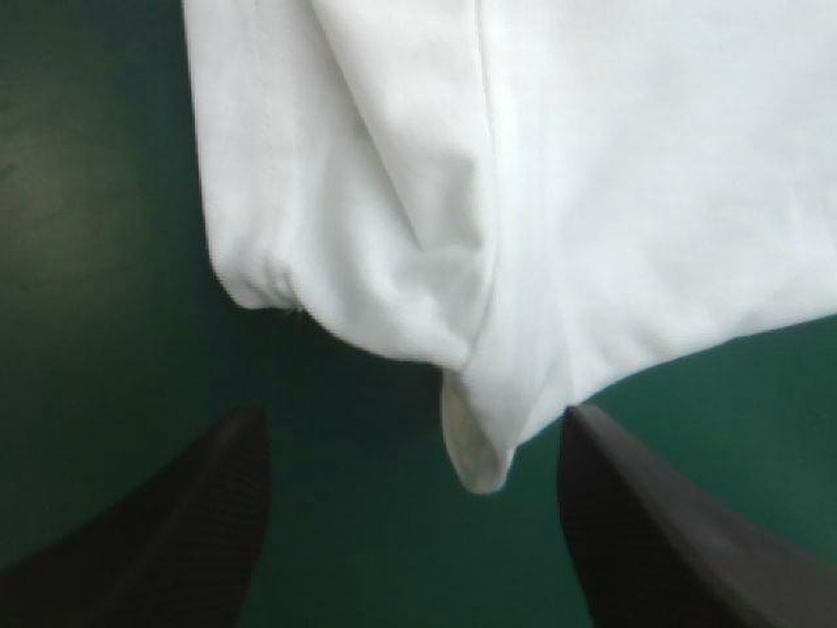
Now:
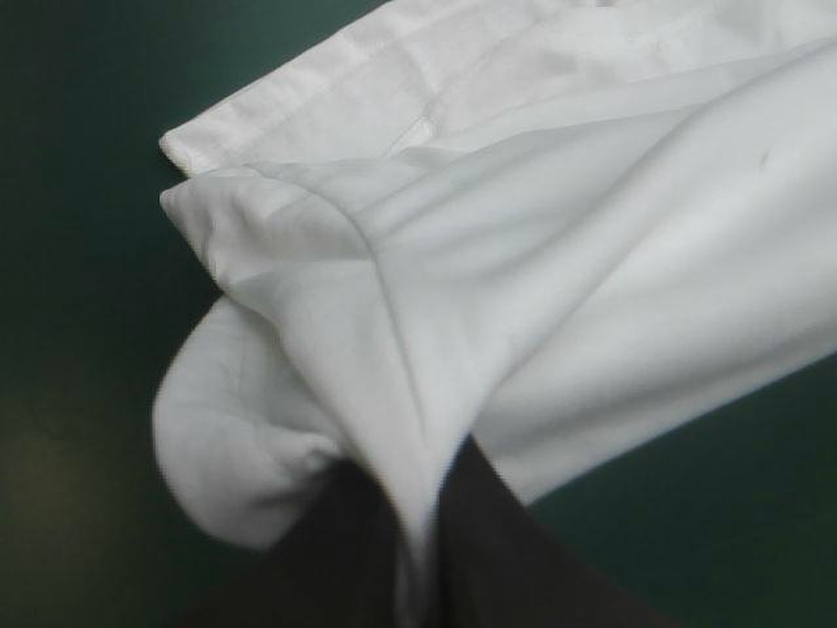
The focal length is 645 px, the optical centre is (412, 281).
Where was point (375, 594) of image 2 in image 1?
on the gripper
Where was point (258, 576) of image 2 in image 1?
on the gripper
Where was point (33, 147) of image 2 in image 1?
out of view
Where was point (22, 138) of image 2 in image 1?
out of view
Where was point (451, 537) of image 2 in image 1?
on the gripper
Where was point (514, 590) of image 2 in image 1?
on the gripper
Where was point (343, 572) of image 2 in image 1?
on the gripper
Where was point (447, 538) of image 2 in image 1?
on the gripper
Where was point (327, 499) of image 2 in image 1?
on the gripper
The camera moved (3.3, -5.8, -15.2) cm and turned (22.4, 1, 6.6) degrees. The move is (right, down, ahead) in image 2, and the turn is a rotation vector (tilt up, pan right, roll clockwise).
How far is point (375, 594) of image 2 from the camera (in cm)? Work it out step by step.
Same point in image 1: it moves with the camera, so can't triangulate
Depth: about 6.5 cm
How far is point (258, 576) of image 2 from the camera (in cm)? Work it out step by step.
Same point in image 1: it moves with the camera, so can't triangulate
Depth: about 6.8 cm
